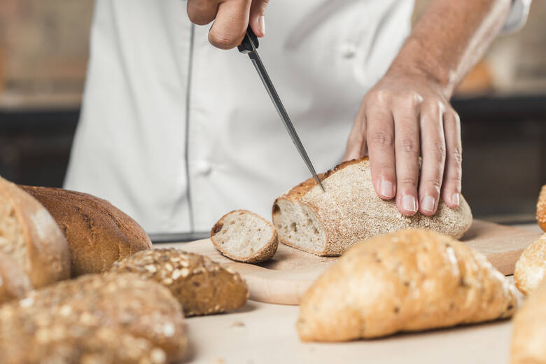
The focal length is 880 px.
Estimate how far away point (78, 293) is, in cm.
54.4
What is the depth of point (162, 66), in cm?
108.4
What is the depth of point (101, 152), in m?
1.135
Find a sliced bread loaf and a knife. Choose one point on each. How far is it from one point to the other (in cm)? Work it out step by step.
Sliced bread loaf: pixel (351, 212), depth ≈ 83.9 cm
Knife: pixel (267, 82), depth ≈ 83.4 cm
Gap in the image plane ≈ 14.8 cm
Depth gap = 83.9 - 83.4 = 0.5 cm
Total distance = √(gap in the image plane² + depth gap²) = √(14.8² + 0.5²) = 14.8 cm
